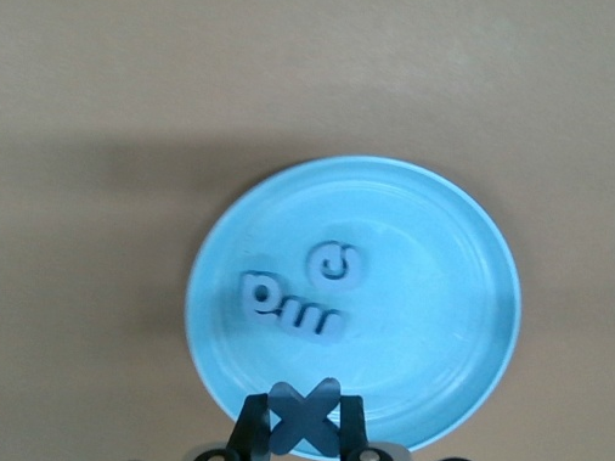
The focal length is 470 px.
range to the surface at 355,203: 273 millimeters.
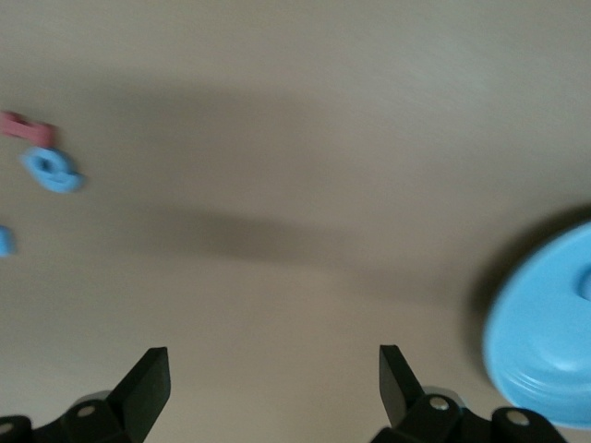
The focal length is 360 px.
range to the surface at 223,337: 310 millimeters.
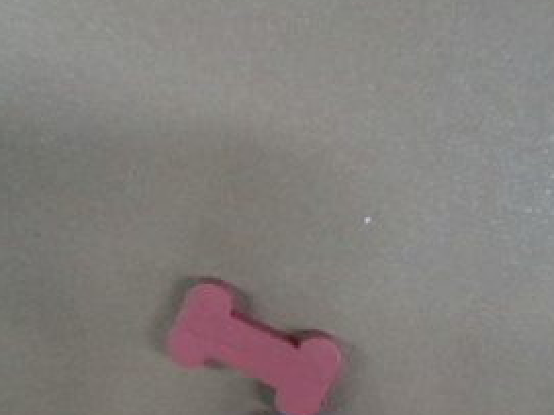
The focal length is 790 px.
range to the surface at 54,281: 160 millimeters.
